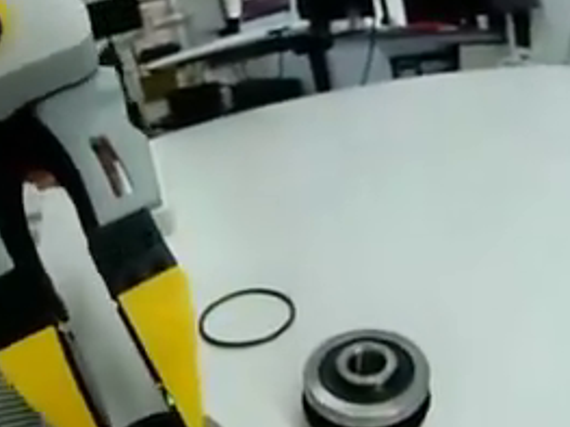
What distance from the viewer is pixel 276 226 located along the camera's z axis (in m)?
0.28

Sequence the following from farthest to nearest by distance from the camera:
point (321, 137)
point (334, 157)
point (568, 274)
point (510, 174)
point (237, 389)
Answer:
point (321, 137), point (334, 157), point (510, 174), point (568, 274), point (237, 389)

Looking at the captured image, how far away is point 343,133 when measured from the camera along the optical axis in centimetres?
45.6

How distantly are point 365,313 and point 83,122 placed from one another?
0.13 metres

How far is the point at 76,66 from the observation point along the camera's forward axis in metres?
0.14

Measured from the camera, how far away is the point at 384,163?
358mm

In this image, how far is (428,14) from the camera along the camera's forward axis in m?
2.70

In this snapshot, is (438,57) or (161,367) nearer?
(161,367)

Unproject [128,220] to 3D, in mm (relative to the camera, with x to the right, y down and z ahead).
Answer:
(-45, 1, 129)

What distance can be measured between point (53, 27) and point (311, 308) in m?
0.15

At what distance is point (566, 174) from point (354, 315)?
0.24 meters

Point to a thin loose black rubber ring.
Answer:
[245, 317]

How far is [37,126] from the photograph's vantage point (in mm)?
140

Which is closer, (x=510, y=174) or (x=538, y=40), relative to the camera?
(x=510, y=174)

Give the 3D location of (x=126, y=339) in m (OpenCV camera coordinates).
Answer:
(-0.072, 0.057, 0.195)

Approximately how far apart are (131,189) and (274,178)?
0.23 m

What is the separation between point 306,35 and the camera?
0.71m

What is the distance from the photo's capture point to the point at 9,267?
0.378 ft
